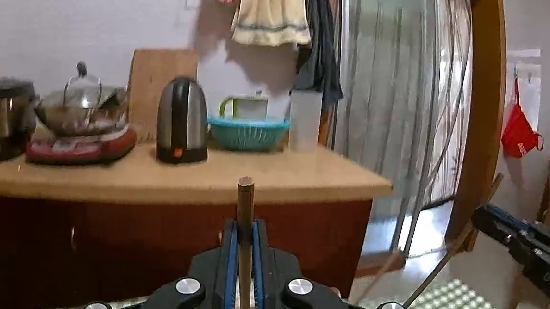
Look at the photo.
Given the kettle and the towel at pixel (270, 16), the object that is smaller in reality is the kettle.
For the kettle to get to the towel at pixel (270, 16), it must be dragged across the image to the right.
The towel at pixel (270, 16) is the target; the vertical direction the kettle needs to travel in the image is up.
